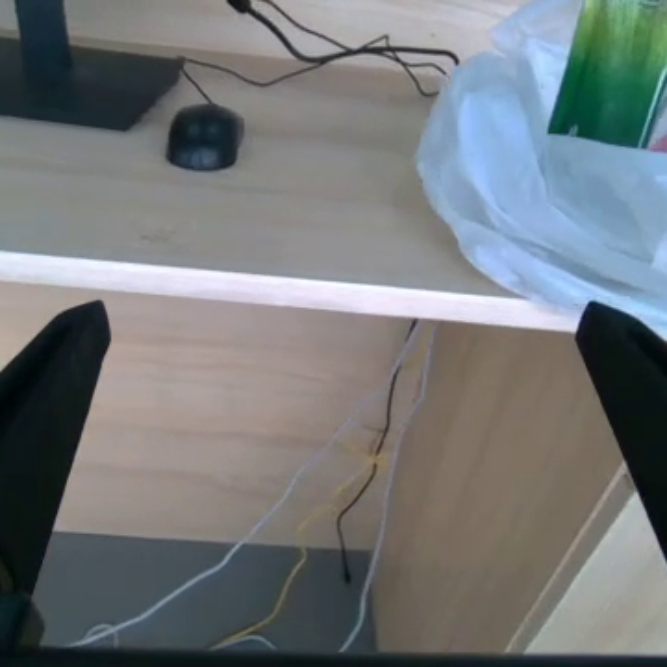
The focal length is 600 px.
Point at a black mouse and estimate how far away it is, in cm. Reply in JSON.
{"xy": [204, 136], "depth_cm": 39.9}
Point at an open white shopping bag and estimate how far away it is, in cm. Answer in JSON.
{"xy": [638, 204], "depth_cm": 25.0}
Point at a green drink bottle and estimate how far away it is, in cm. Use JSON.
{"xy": [630, 67], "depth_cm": 31.8}
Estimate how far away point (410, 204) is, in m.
0.388
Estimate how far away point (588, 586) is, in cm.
48.2
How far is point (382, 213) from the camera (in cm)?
37.4
